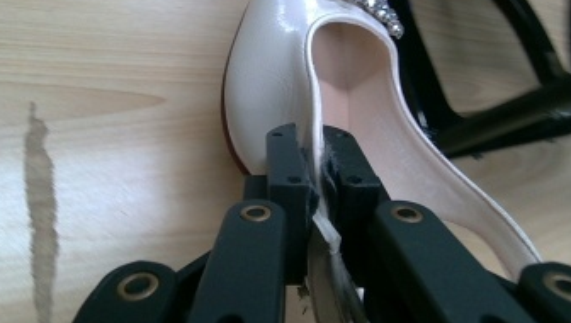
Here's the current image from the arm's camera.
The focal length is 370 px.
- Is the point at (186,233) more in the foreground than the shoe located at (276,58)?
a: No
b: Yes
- a
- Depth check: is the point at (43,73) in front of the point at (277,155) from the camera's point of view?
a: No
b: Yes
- a
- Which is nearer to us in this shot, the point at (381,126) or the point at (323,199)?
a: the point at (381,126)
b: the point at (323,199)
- b
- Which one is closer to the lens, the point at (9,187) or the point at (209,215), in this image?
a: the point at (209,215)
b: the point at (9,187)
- b
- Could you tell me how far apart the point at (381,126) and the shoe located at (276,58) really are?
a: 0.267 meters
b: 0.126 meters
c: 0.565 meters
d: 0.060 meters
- d
